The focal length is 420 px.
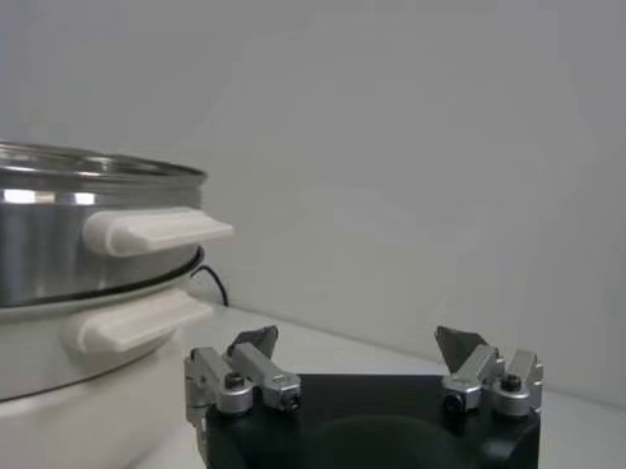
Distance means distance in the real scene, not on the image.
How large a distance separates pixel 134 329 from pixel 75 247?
0.06m

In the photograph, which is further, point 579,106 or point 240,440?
point 579,106

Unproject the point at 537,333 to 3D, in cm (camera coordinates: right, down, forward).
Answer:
(28.2, 12.4, 50.5)

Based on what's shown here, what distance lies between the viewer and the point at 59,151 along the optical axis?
0.46 meters

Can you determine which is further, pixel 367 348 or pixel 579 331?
pixel 367 348

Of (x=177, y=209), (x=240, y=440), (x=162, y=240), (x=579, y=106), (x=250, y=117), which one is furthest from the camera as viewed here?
(x=250, y=117)

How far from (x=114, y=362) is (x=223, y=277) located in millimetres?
395

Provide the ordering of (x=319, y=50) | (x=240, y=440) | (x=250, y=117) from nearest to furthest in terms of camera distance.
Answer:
(x=240, y=440) → (x=319, y=50) → (x=250, y=117)

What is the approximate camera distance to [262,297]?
0.66 meters

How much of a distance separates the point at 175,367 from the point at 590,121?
0.50m

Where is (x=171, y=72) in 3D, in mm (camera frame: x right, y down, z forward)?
(-225, -259, 680)

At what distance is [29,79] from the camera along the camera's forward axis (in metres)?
0.79

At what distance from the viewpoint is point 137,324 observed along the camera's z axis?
258mm

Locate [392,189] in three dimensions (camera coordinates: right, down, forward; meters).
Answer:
(0.106, -0.061, 0.555)

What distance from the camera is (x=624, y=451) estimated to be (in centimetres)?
40.6

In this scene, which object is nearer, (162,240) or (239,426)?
(239,426)

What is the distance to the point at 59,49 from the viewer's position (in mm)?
759

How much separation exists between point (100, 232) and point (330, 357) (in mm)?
375

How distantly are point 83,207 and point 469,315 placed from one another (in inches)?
18.20

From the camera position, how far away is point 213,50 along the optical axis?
2.117 feet

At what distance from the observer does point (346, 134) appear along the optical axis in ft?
1.88

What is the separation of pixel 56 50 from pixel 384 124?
2.010 feet

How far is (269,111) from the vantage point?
24.48 inches
